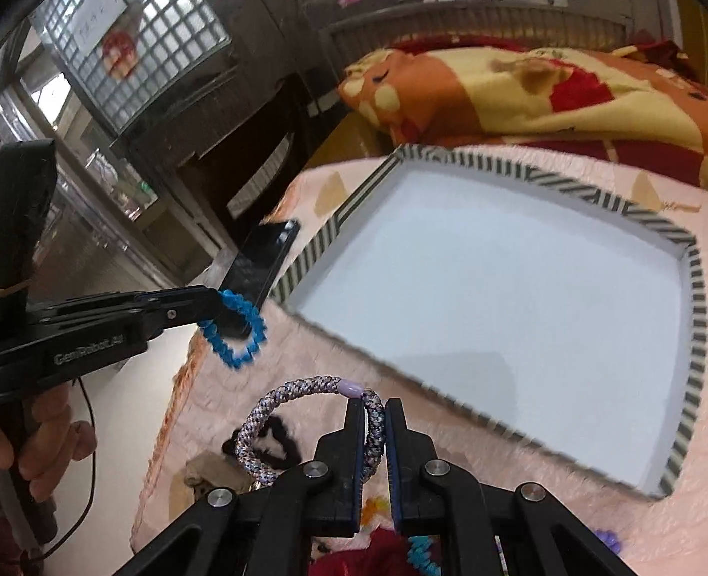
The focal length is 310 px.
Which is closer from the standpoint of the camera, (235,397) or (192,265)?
(235,397)

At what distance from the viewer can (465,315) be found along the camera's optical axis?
0.220 m

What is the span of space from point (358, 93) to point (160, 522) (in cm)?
52.8

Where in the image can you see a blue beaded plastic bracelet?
(237, 327)

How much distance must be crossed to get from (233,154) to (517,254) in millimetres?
424

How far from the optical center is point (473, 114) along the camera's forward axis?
287 mm

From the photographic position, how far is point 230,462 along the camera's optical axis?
196 millimetres

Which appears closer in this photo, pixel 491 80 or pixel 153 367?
pixel 491 80

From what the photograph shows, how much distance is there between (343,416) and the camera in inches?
8.23

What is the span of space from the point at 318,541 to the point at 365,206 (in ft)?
0.992

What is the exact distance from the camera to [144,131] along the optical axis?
29.68 inches

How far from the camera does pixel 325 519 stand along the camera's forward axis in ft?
0.183

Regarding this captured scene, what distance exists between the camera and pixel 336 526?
0.055 m

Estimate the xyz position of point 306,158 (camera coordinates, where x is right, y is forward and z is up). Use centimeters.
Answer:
(-11.5, 69.9, 31.5)

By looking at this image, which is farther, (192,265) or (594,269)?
(192,265)

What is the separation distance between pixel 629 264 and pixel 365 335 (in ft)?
0.789

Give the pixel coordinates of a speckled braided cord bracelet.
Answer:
(284, 405)

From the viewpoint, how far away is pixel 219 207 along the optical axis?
432 mm

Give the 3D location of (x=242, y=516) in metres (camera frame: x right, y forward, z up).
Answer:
(-0.028, 0.055, -0.053)
